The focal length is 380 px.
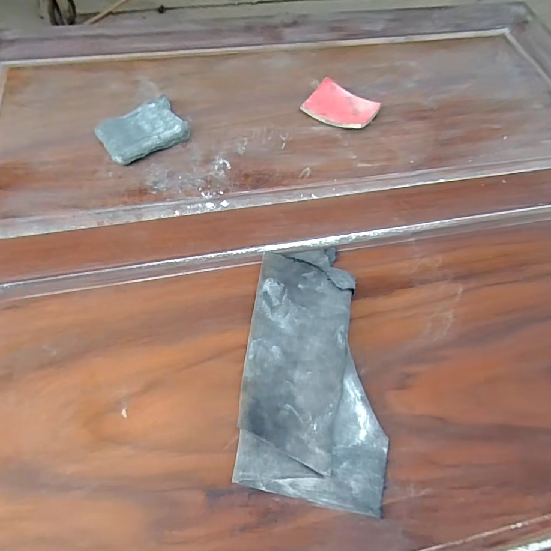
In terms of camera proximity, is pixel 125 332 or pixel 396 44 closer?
pixel 125 332

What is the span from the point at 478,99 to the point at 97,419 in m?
0.68

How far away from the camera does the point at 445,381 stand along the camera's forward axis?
383mm

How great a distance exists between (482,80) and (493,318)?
0.43 meters

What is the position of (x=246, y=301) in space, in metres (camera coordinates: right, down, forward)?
(-0.031, 0.029, 0.413)

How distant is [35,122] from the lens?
0.51m

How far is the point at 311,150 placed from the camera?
0.52m

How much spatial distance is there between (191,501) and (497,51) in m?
0.82

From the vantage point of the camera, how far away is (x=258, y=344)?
37.6cm

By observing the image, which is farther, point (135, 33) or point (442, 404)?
point (135, 33)

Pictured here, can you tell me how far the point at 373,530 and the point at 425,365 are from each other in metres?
0.16

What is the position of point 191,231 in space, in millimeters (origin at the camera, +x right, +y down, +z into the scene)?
(-100, -52, 448)

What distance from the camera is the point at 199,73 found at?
572 mm

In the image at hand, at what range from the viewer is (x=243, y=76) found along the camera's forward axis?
572 millimetres

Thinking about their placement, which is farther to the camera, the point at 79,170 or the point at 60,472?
the point at 79,170

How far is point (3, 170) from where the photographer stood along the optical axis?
47.0 cm

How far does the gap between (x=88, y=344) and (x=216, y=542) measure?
0.22 m

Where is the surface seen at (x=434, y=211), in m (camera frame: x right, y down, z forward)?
(0.206, -0.083, 0.490)

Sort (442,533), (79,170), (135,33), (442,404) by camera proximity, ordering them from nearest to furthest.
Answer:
(442,533)
(442,404)
(79,170)
(135,33)

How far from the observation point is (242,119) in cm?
53.7

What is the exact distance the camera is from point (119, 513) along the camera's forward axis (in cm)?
31.5

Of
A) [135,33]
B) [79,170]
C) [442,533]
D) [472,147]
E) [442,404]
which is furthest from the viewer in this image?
[135,33]

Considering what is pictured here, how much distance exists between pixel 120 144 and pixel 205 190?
0.414 ft
